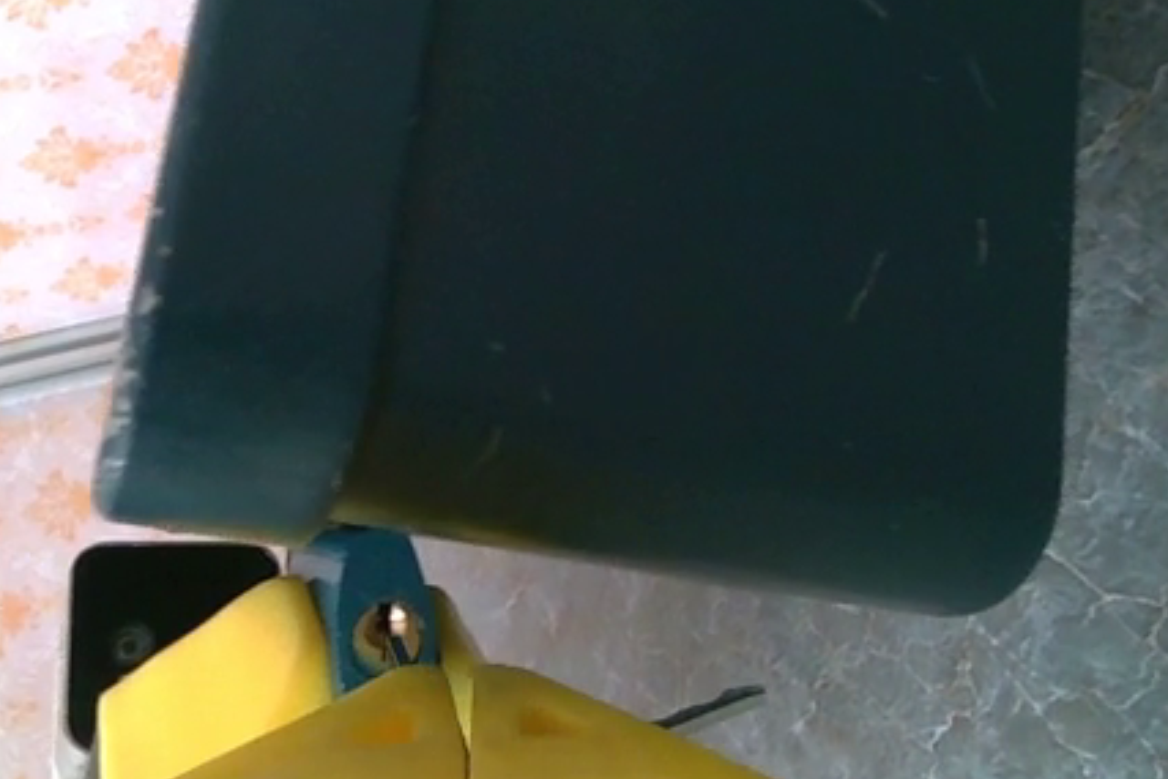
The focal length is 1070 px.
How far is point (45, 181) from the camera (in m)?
0.706
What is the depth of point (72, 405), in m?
0.846
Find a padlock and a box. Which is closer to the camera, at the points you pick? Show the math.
Padlock: pixel (362, 586), depth ~ 12.0 cm
Box: pixel (737, 86), depth ~ 8.2 cm
Depths: 8.2 < 12.0
Closer: box
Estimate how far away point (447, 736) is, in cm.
7.7
